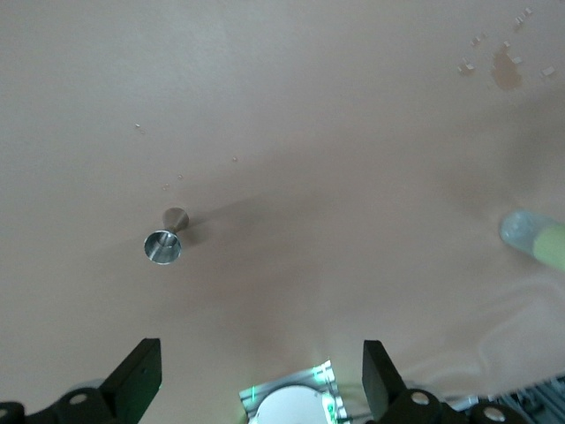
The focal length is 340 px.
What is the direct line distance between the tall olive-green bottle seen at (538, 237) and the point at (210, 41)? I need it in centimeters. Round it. About 62 cm
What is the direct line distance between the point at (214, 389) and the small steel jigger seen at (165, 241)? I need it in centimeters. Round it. About 38 cm
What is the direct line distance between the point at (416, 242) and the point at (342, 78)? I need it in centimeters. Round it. About 33 cm
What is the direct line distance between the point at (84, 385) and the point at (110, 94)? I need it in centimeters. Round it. About 53 cm
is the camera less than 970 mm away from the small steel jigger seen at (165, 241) Yes
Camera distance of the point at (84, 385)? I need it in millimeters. About 631 mm
